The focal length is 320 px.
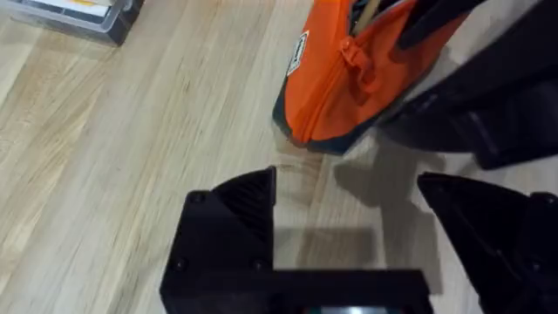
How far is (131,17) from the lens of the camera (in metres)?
0.333

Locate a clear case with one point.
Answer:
(71, 13)

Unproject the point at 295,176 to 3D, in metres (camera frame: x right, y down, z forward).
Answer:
(0.017, 0.015, 0.288)

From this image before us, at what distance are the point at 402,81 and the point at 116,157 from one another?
258 millimetres

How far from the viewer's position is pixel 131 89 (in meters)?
0.317

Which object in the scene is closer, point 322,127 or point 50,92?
point 322,127

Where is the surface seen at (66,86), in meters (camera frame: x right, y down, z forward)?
(-0.212, -0.074, 0.321)

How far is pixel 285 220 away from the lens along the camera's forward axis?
0.912 feet

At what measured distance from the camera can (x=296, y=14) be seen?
336 millimetres

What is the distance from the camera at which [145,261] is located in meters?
0.272

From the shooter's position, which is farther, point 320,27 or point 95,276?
point 95,276

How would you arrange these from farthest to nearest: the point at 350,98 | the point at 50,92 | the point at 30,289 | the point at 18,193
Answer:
the point at 50,92 > the point at 18,193 > the point at 30,289 > the point at 350,98

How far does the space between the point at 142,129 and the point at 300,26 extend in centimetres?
19.1

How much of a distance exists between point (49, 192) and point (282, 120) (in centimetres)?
22.4

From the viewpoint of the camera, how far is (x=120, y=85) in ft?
1.048

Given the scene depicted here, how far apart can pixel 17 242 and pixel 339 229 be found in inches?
11.18

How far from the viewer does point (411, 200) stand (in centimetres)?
28.0

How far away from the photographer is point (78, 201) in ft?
0.946
